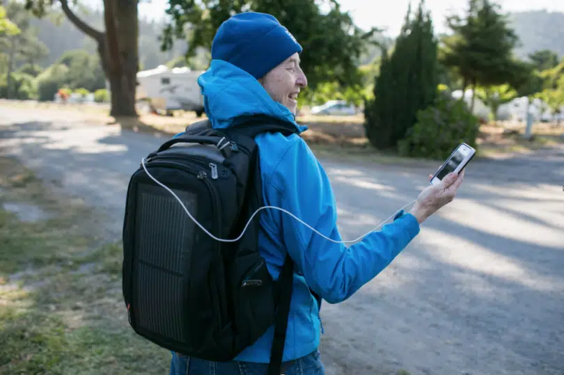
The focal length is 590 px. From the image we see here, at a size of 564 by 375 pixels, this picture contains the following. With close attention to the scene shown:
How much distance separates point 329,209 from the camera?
1714 mm

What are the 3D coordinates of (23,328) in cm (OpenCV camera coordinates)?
(-173, 94, 397)

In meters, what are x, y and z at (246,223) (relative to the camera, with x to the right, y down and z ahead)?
(-0.10, 0.10, 1.68)

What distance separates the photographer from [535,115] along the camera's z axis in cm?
3891

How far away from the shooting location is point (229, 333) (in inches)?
66.6

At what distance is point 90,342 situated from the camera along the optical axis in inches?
151

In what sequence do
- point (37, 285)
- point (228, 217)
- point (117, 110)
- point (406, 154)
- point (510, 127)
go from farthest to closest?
point (510, 127) > point (117, 110) > point (406, 154) > point (37, 285) > point (228, 217)

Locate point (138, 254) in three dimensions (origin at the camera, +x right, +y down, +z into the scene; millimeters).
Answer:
(-431, 204, 1790)

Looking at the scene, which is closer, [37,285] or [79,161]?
[37,285]

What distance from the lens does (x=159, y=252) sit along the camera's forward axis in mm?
1727

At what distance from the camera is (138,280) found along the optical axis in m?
1.81

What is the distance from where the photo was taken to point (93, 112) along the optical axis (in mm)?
31047

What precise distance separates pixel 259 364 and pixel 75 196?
25.1 ft

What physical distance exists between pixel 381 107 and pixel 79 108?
23.3 metres

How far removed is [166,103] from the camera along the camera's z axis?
3841 centimetres

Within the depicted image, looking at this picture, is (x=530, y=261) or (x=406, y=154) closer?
(x=530, y=261)

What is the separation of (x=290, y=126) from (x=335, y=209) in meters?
0.29

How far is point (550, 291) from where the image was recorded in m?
4.86

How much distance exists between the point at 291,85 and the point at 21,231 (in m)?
5.69

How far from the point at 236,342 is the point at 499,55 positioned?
2777cm

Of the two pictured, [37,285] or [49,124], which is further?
[49,124]

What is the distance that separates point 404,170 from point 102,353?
10.6 metres

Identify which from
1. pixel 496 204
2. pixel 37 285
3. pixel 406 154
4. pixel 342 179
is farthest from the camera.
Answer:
pixel 406 154
